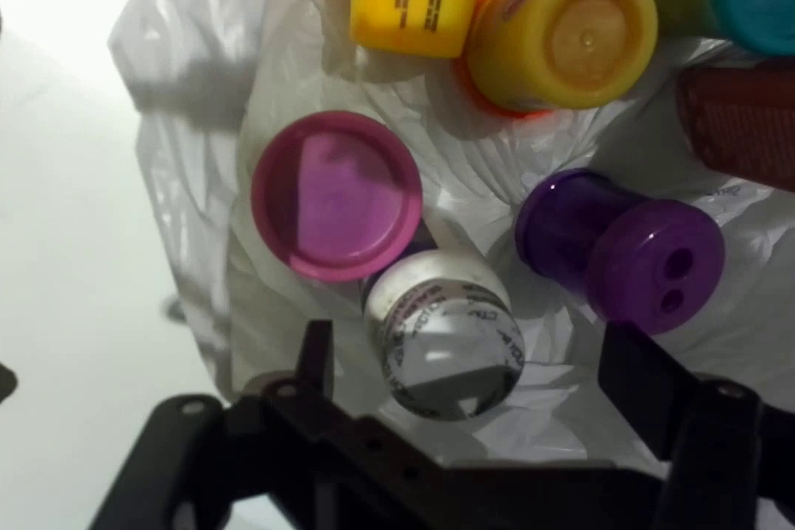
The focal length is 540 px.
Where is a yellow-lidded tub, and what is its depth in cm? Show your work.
Position in the image: (407, 26)
Opposite edges: (350, 28), (468, 28)
Size in pixels = 468 - 350 = 118 px
Actual size: about 3.6 cm
Distance from the camera = focal length * actual size / size in pixels = 540 * 3.6 / 118 = 16.5 cm
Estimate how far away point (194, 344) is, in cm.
23.6
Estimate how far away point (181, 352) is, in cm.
23.7
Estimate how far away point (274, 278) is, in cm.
21.2
